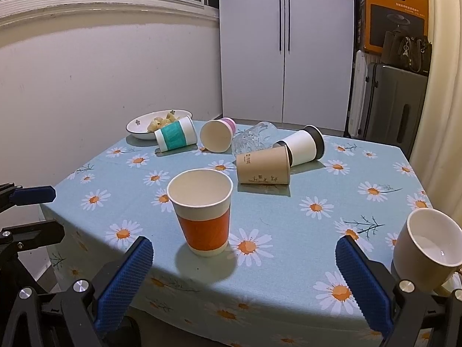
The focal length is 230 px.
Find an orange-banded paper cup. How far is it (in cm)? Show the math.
Position in the image: (199, 195)
Opposite edges: (194, 252), (201, 168)
Size in the image = √((201 − 194)² + (252 − 168)²) = 84 px
True size ≈ 10.5 cm
Distance from the camera = focal length × true size / size in the image = 230 × 10.5 / 84 = 28.8 cm
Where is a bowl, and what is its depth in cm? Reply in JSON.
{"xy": [141, 124], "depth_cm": 67.3}
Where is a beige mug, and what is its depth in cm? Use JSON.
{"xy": [431, 244], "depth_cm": 22.9}
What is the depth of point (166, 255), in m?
0.275
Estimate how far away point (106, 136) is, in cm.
83.0
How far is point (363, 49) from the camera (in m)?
1.114
